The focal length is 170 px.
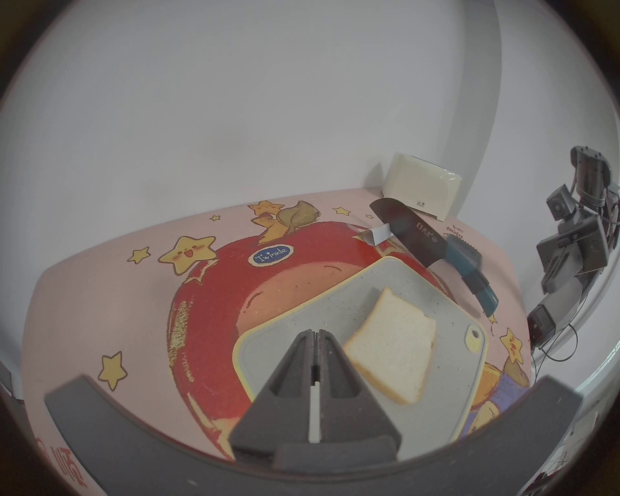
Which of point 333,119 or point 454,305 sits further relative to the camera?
point 333,119

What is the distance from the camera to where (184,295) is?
14.9cm

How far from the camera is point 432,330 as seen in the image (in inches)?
5.59

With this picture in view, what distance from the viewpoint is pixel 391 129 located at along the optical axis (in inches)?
19.59

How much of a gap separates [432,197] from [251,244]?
1.743 feet

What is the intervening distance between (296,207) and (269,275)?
200 millimetres

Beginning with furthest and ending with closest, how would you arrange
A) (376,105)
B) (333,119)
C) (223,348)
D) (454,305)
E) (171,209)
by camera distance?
(376,105) → (333,119) → (171,209) → (454,305) → (223,348)

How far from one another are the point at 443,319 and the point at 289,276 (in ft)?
0.66

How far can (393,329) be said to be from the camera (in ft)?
0.46

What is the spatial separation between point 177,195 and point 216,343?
25.6cm

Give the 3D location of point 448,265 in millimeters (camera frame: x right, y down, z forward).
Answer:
(270, 35, 269)

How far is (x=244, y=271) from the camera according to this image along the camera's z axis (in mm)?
192

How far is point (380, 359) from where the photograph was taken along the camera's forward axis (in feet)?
0.38

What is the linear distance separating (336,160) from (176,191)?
1.274 feet

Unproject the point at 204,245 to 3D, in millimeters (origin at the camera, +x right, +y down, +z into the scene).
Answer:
(-149, -2, 215)

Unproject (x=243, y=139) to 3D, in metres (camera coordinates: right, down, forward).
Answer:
(-0.120, -0.194, 0.260)

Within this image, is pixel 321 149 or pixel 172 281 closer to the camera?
pixel 172 281

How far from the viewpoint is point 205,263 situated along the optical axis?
0.623ft

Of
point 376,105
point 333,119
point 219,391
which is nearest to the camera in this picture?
point 219,391

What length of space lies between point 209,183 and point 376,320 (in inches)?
12.97

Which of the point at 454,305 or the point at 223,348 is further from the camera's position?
the point at 454,305

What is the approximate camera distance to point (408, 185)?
45.0cm

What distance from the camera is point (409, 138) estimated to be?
603 millimetres
